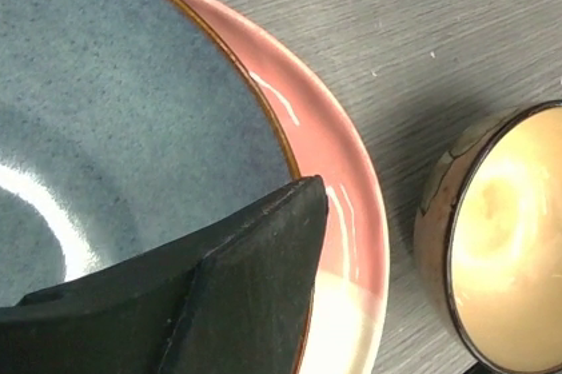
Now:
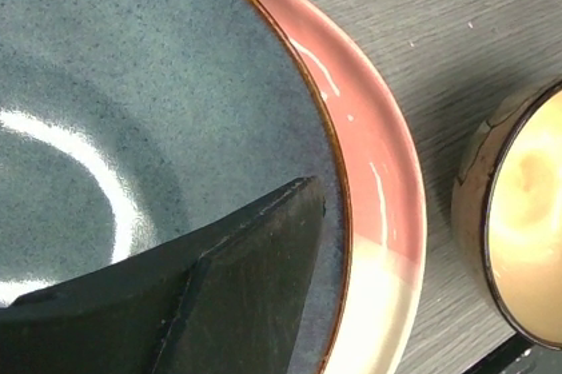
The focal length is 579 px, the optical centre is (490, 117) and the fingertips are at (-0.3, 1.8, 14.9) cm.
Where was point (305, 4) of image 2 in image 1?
[265, 37]
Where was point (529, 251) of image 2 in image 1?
[491, 280]
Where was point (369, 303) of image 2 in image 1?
[330, 337]
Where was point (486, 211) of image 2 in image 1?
[448, 240]
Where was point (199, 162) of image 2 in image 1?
[156, 200]
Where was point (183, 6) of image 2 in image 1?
[142, 42]
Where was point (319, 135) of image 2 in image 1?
[282, 172]
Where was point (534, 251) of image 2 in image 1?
[496, 280]
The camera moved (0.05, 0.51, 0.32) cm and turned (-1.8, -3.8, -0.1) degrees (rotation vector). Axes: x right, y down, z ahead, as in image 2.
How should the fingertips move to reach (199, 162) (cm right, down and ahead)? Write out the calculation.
Match in image 1: (156, 200)
Lens distortion: small
With the camera's turn undone = (156, 200) rotated by (1.8, 3.8, 0.1) degrees = (206, 178)
Disparity in y = 178 - 162 = 16 px
Pixels from centre = 178 - 117 = 61 px
Depth = (focal length * move down - pixels from centre * move ahead) / disparity = (579 * 0.51 - 61 * 0.32) / 16 = (295.29 - 19.52) / 16 = 275.77 / 16 = 17.2 cm
Right of the camera = (x - centre x) * depth / focal length = (199 - 490) * 17.2 / 579 = -8.6 cm
Down from the camera = (y - centre y) * depth / focal length = (162 - 117) * 17.2 / 579 = 1.3 cm
From the fingertips = (right, down, depth) - fingertips = (-8.6, 1.3, 17.2) - (-0.3, 1.8, 14.9) = (-8.3, -0.5, 2.3) cm
Would the fingertips close on that exact spot? no
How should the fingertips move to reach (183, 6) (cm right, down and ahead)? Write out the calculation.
Match in image 1: (142, 42)
Lens distortion: small
With the camera's turn undone = (142, 42) rotated by (1.8, 3.8, 0.1) degrees = (191, 26)
Disparity in y = 26 - 6 = 20 px
Pixels from centre = 26 - 117 = -91 px
Depth = (focal length * move down - pixels from centre * move ahead) / disparity = (579 * 0.51 - (-91) * 0.32) / 20 = (295.29 - (-29.12)) / 20 = 324.41 / 20 = 16.2 cm
Right of the camera = (x - centre x) * depth / focal length = (183 - 490) * 16.2 / 579 = -8.6 cm
Down from the camera = (y - centre y) * depth / focal length = (6 - 117) * 16.2 / 579 = -3.1 cm
From the fingertips = (right, down, depth) - fingertips = (-8.6, -3.1, 16.2) - (-0.3, 1.8, 14.9) = (-8.3, -4.9, 1.3) cm
Would the fingertips close on that exact spot? no
